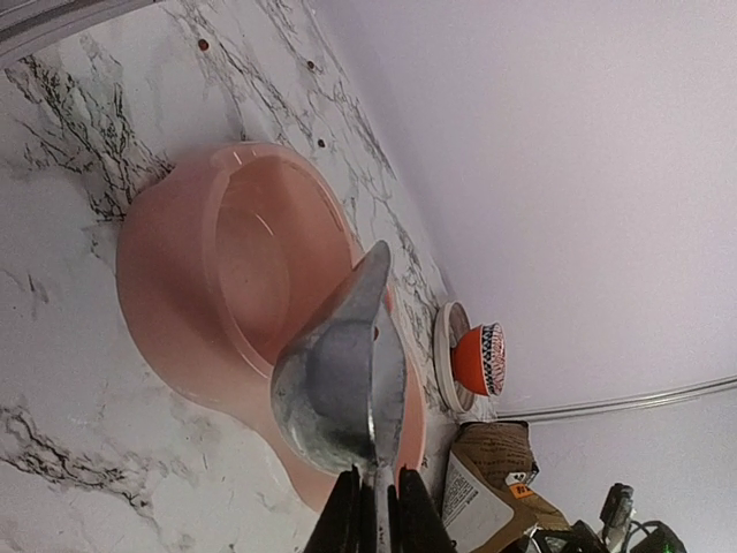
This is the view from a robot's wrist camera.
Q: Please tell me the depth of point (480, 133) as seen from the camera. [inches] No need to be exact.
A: 20 in
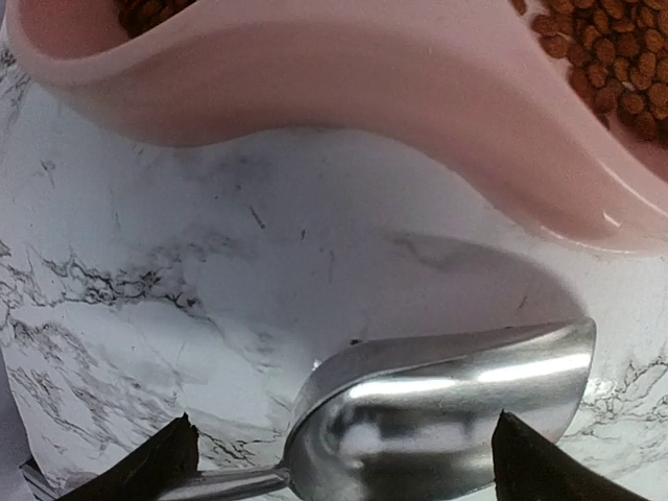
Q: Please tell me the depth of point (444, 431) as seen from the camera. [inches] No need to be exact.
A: 4 in
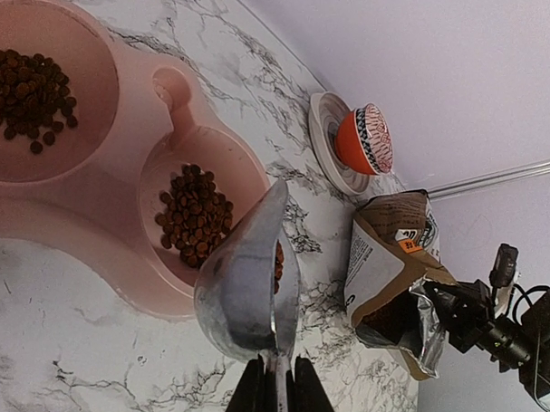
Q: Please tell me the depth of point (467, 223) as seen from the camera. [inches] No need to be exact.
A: 33 in
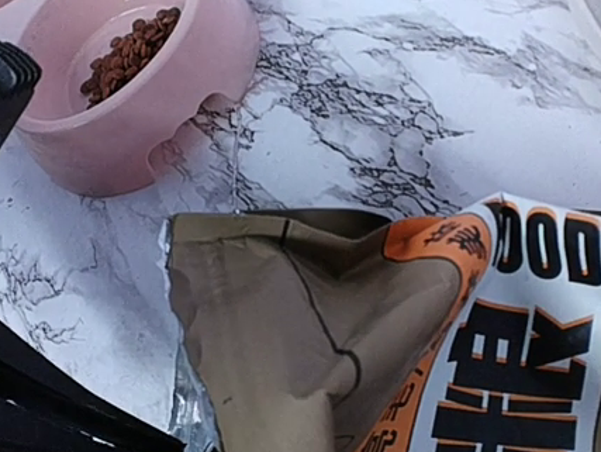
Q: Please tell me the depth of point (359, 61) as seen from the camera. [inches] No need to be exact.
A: 10 in
